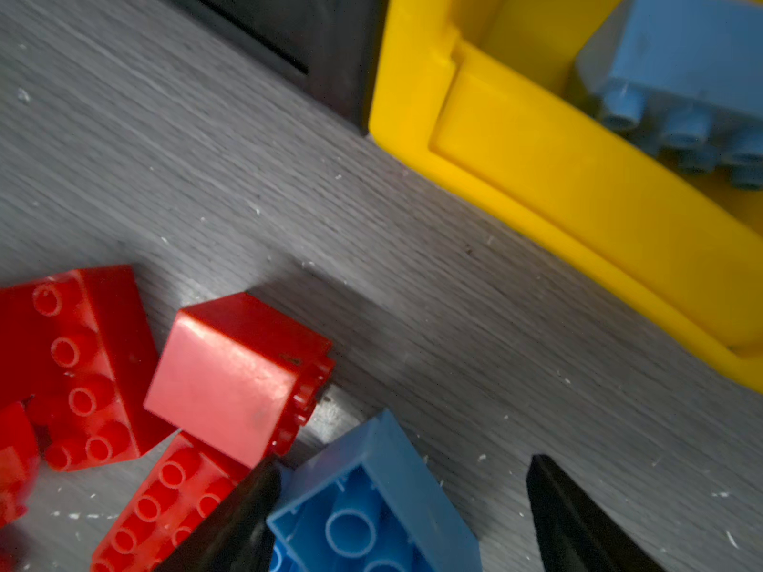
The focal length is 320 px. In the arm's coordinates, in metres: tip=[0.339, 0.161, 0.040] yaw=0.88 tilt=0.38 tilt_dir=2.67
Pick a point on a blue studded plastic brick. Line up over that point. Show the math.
Blue studded plastic brick: at (743, 76)
Going straight down, the gripper lands at: (421, 426)
Gap right in the picture ≈ 0.070 m
Gap up in the picture ≈ 0.094 m
Picture right, in the arm's axes = (cos(yaw), sin(yaw)) = (cos(0.88), sin(0.88)) = (0.637, 0.771)
Picture up, in the arm's axes = (-sin(yaw), cos(yaw)) = (-0.771, 0.637)
Move = gap right × picture right + gap up × picture up = 0.070 × (0.637, 0.771) + 0.094 × (-0.771, 0.637) = (-0.028, 0.114) m
Goal = tip + move = (0.339, 0.161) + (-0.028, 0.114) = (0.311, 0.275) m
Length of the move = √((-0.028)² + 0.114²) = 0.117 m
Lined up to begin with (within 0.02 m)? 0.117 ≥ 0.02, so no
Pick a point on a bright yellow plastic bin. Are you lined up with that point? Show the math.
Bright yellow plastic bin: at (756, 272)
Going straight down, the gripper lands at: (421, 426)
Gap right in the picture ≈ 0.069 m
Gap up in the picture ≈ 0.057 m
Picture right, in the arm's axes = (cos(yaw), sin(yaw)) = (cos(0.88), sin(0.88)) = (0.637, 0.771)
Picture up, in the arm's axes = (-sin(yaw), cos(yaw)) = (-0.771, 0.637)
Move = gap right × picture right + gap up × picture up = 0.069 × (0.637, 0.771) + 0.057 × (-0.771, 0.637) = (0.000, 0.090) m
Goal = tip + move = (0.339, 0.161) + (0.000, 0.090) = (0.339, 0.251) m
Length of the move = √(0.000² + 0.090²) = 0.090 m
Lined up (within 0.02 m)? 0.090 ≥ 0.02, so no
